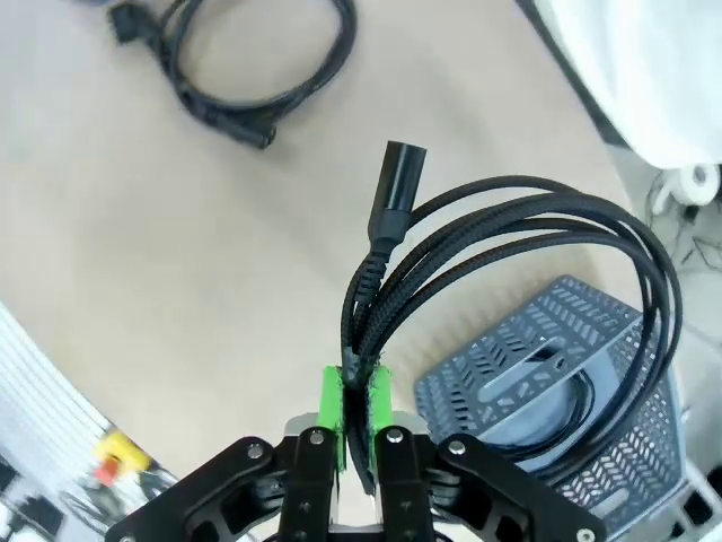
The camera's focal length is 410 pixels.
Operator: Let me check the distance from the basket @ <584, 398> to point <355, 317>.
[1] 38.3 cm [2] 21.9 cm
Robot: [1] 38.3 cm
Operator: How long would a straight line from point <430, 414> to point <292, 245> be?
[1] 11.5 cm [2] 18.6 cm
Robot: [2] 18.6 cm
Operator: Distance from camera: which is greater, the basket @ <584, 398> or point <292, 245>?
[1] point <292, 245> [2] the basket @ <584, 398>
Robot: [2] the basket @ <584, 398>
Operator: Does point <350, 145> lie farther from the camera than point <588, 265>?
[1] No [2] Yes
Robot: [1] No
Operator: Between point <350, 145> and point <588, 265>, how far is it?
[1] 12.6 cm [2] 25.9 cm
Robot: [2] 25.9 cm
Operator: point <355, 317> vs point <260, 360>, which is further away
[1] point <260, 360> [2] point <355, 317>
Robot: [1] point <260, 360>
Operator: Is point <378, 82> more distant from the camera than 13 cm?
[1] Yes [2] No
Robot: [1] Yes
Operator: What's the camera's distance to point <430, 414>?
[1] 108.4 cm [2] 33.2 cm [3] 60.0 cm
Robot: [2] 33.2 cm
